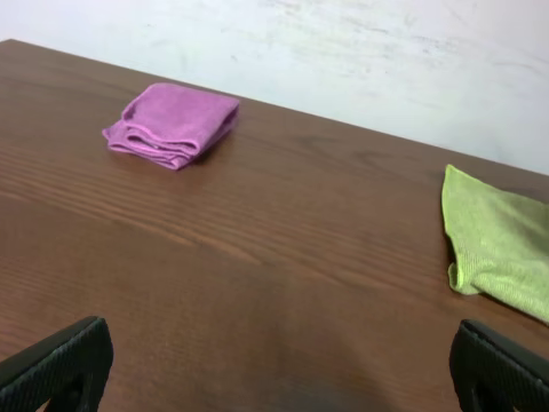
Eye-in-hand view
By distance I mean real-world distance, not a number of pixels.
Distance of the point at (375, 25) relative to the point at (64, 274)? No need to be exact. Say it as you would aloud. Fifty-two centimetres.
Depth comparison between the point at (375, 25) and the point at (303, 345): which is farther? The point at (375, 25).
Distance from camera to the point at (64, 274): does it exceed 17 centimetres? Yes.
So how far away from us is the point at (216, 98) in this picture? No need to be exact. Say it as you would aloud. Forty-nine centimetres.
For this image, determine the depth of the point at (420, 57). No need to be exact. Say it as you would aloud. Fifty-six centimetres.
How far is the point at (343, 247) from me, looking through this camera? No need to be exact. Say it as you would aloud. Thirty-seven centimetres.
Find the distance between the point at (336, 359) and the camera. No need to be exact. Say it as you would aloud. Twenty-seven centimetres.
